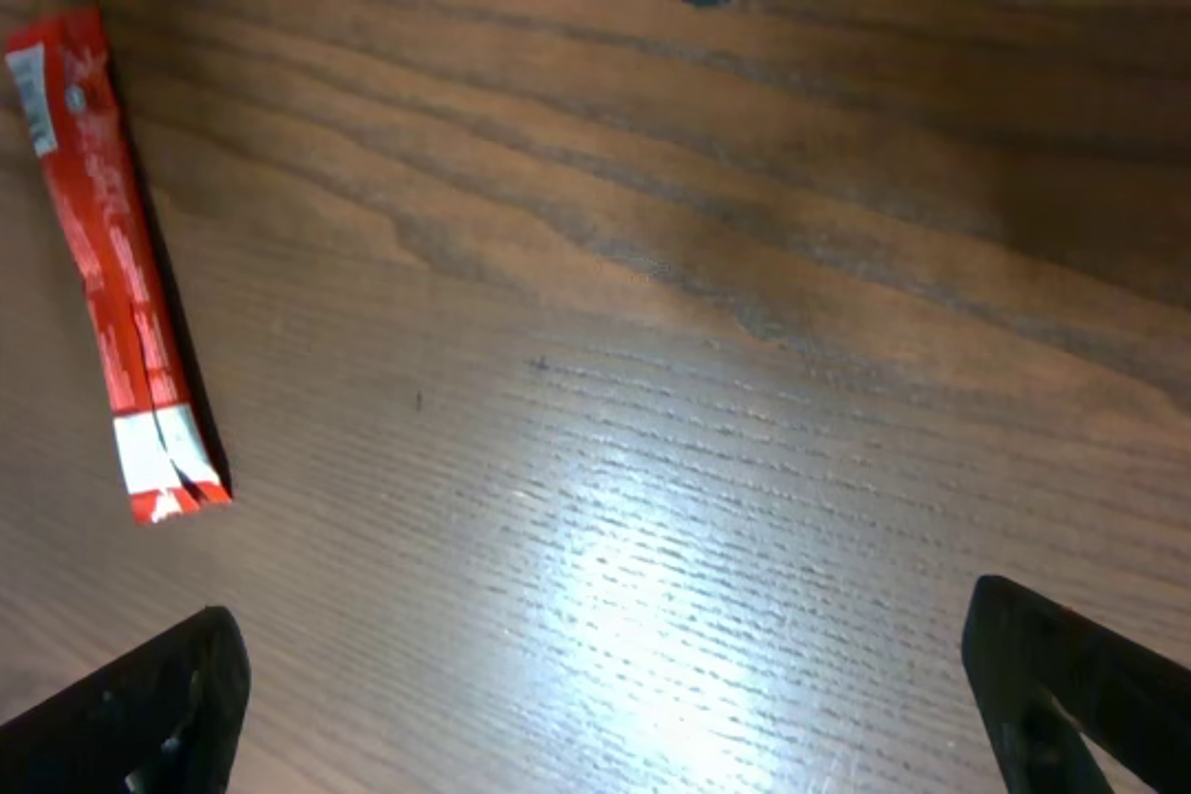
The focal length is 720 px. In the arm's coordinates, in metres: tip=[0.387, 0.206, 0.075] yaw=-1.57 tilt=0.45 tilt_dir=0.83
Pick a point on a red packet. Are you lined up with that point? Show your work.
Red packet: at (56, 51)
Where the gripper would land: (704, 496)
Error right in the picture ≈ -0.190 m
Error up in the picture ≈ 0.118 m
Picture right, in the arm's axes = (cos(yaw), sin(yaw)) = (cos(-1.57), sin(-1.57)) = (0.001, -1.000)
Picture up, in the arm's axes = (-sin(yaw), cos(yaw)) = (1.000, 0.001)
Move = error right × picture right + error up × picture up = -0.190 × (0.001, -1.000) + 0.118 × (1.000, 0.001) = (0.118, 0.190) m
New position = tip + move = (0.387, 0.206) + (0.118, 0.190) = (0.505, 0.396) m
Distance to move = √(0.118² + 0.190²) = 0.224 m
Lined up (within 0.02 m)? 0.224 ≥ 0.02, so no
